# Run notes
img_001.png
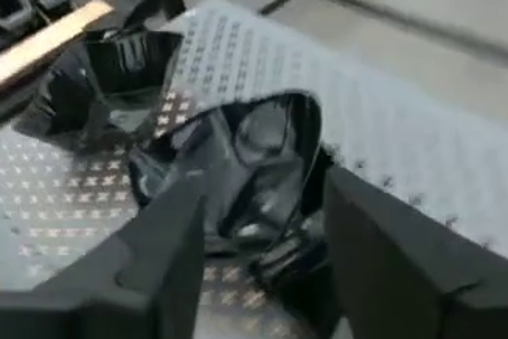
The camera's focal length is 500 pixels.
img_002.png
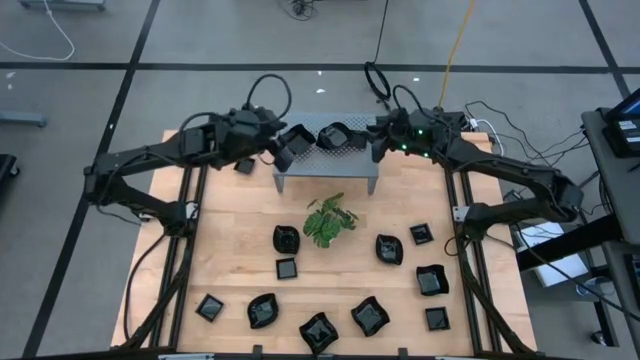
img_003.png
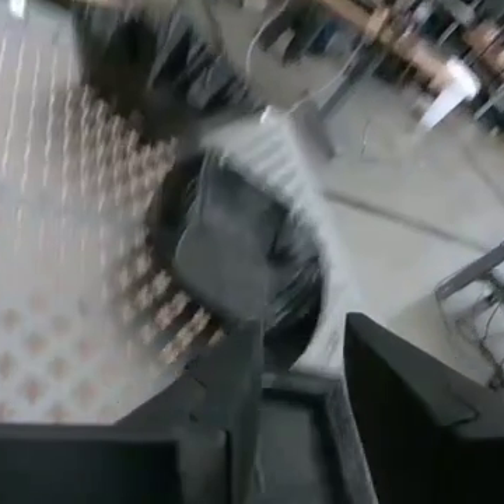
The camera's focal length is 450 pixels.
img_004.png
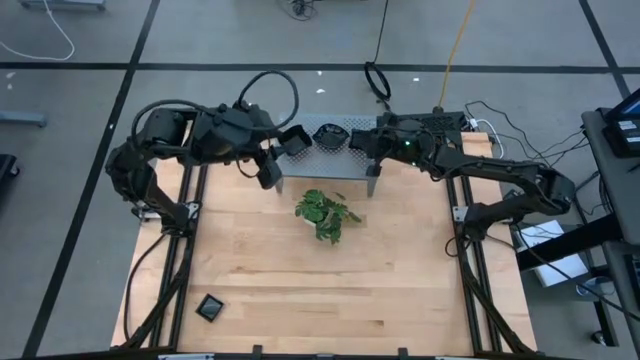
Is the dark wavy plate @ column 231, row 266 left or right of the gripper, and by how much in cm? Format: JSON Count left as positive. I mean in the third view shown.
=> {"left_cm": 2.1}
